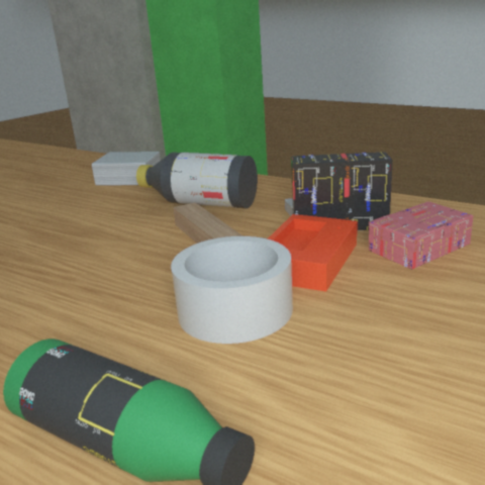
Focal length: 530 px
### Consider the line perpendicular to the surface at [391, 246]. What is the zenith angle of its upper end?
about 90°

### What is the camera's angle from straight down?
about 66°

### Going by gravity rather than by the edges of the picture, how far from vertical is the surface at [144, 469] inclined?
about 4°

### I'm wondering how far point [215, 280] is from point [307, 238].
about 11.6 centimeters

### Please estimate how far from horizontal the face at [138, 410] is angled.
about 27°

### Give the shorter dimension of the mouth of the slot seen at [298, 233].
about 3.6 centimeters

